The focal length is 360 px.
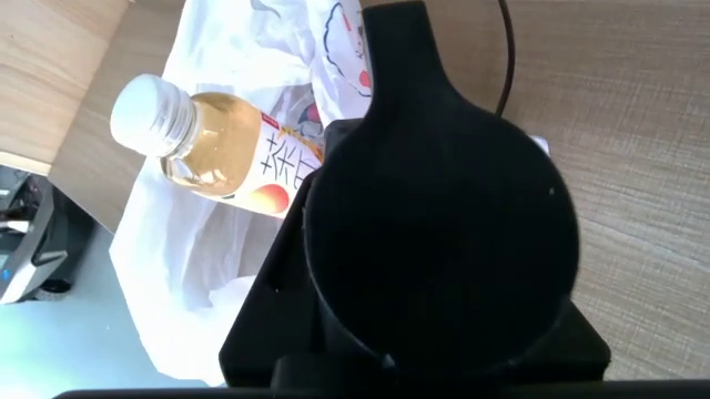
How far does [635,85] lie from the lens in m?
0.245

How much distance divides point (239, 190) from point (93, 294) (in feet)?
5.698

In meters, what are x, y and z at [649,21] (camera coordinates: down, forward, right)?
(-0.124, 0.252, 0.209)

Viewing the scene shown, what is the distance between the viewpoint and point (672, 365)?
0.197 metres

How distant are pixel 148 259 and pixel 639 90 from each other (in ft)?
1.379

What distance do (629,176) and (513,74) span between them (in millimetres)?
112

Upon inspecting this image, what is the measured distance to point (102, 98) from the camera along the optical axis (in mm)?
575

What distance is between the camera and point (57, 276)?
151.5 cm

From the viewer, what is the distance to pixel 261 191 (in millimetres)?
229

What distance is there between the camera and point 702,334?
0.196 metres

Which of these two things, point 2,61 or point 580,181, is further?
point 2,61

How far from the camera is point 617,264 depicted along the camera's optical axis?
0.723 feet

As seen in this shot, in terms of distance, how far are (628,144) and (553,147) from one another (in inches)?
1.74

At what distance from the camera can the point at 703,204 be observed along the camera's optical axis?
21.2cm

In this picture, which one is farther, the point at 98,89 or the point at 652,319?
the point at 98,89

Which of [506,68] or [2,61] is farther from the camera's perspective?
[2,61]

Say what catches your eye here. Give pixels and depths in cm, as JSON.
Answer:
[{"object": "bottle", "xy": [211, 150], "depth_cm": 20.5}]

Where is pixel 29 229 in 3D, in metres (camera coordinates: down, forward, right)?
(0.135, 1.462, -1.331)
